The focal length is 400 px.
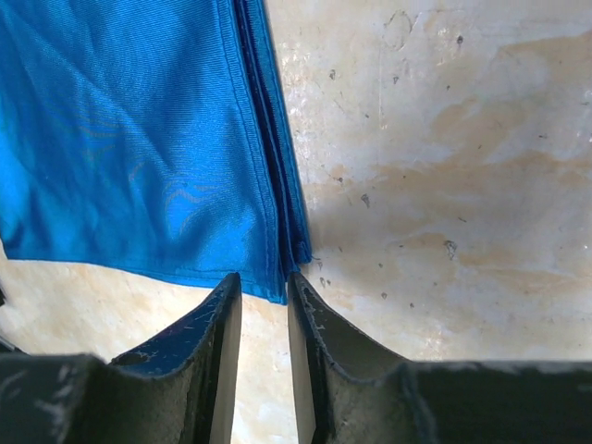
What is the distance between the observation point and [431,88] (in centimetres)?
10.9

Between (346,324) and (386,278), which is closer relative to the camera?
(346,324)

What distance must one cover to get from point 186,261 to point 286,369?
0.238 ft

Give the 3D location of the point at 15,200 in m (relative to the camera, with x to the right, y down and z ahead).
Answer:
(-0.187, -0.014, 0.254)

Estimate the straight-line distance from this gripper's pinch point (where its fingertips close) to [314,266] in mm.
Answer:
22

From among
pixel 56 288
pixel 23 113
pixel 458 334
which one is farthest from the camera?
pixel 56 288

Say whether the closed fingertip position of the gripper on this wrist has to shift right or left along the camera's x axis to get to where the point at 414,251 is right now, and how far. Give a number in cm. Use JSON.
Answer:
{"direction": "right", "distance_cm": 5.1}

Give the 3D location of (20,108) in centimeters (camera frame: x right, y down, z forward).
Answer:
(-15.5, -6.4, 21.5)

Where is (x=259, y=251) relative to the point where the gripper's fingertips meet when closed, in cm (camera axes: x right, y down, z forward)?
(-0.3, -1.0, 1.5)

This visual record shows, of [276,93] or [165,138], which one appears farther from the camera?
[165,138]

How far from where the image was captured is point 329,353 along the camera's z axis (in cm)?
7.6

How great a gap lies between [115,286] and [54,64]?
138 millimetres

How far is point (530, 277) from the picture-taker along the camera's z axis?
4.61 inches

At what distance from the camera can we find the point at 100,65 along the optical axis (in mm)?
169

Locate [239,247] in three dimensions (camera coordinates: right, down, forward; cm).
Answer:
(-2.5, 1.1, 17.0)

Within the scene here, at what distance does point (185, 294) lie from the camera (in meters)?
0.215

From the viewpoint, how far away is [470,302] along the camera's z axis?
0.427ft

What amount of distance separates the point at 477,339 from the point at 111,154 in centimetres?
17.6

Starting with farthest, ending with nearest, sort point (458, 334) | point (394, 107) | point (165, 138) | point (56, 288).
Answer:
point (56, 288)
point (165, 138)
point (458, 334)
point (394, 107)

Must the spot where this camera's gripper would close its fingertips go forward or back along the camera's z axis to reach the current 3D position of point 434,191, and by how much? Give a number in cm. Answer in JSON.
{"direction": "back", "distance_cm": 2.8}

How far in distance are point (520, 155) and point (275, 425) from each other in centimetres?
19.2

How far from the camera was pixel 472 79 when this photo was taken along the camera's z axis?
103 mm

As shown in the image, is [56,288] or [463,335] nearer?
[463,335]

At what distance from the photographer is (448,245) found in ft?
0.412

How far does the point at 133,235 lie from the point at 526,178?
0.595ft

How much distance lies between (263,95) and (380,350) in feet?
0.297

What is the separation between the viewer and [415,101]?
0.113m
